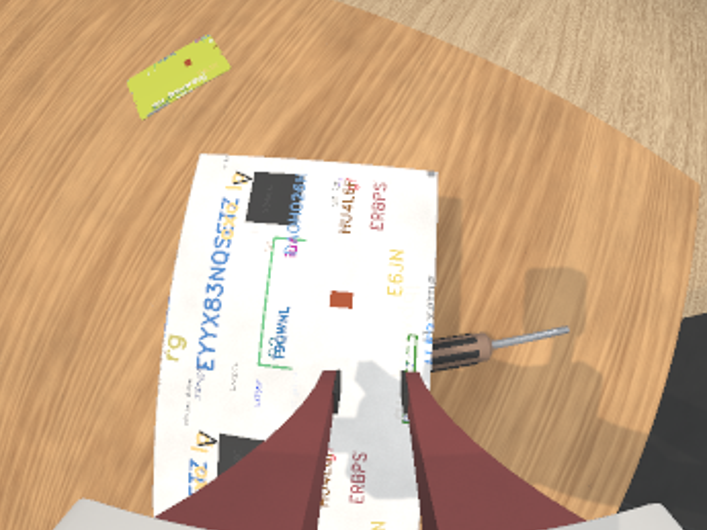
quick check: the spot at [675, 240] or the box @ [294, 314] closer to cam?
The box @ [294, 314]
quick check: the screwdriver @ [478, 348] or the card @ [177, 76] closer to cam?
The screwdriver
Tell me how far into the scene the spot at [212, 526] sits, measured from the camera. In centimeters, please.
7.0cm
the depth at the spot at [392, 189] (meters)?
0.212m
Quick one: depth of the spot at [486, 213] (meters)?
0.278m
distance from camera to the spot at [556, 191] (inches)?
11.1in
